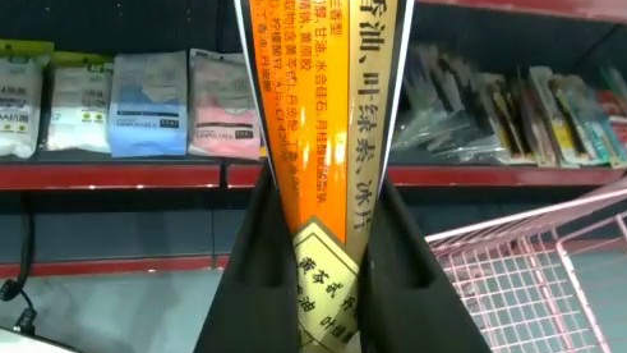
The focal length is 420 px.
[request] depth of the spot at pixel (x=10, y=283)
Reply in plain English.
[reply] Depth: 87 centimeters.
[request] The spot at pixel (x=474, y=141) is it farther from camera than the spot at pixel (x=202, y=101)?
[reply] yes
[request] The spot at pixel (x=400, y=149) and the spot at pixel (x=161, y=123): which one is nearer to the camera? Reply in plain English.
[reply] The spot at pixel (x=161, y=123) sits closer.
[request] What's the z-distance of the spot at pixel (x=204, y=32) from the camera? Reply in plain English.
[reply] Approximately 77 centimeters.
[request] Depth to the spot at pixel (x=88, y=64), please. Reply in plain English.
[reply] About 70 centimeters.
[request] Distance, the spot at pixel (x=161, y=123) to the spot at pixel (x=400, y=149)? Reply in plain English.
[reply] About 41 centimeters, straight-line.
